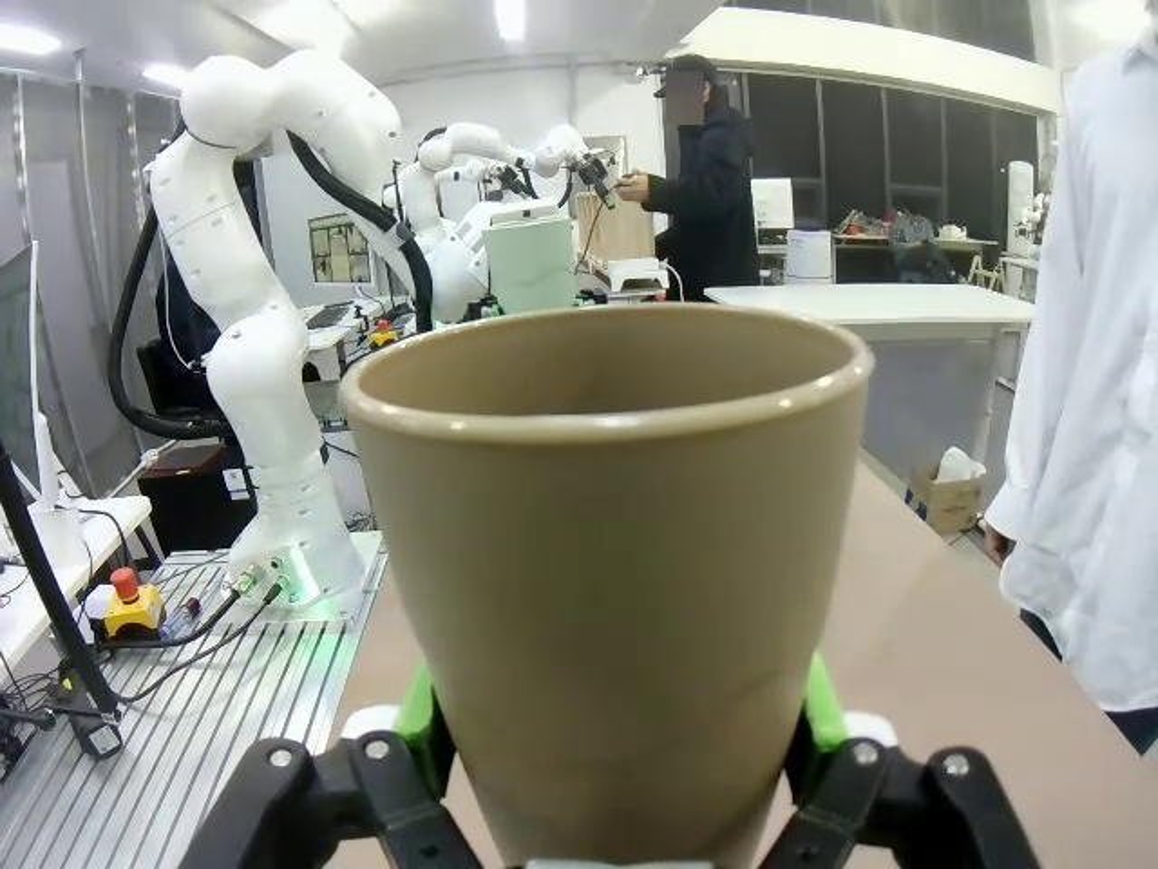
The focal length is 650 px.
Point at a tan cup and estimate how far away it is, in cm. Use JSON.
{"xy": [608, 487], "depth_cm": 6.0}
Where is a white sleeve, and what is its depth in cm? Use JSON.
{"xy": [1055, 334], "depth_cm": 65.1}
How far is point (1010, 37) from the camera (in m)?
4.499
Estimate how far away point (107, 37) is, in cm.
256.7
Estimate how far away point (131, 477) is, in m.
3.739
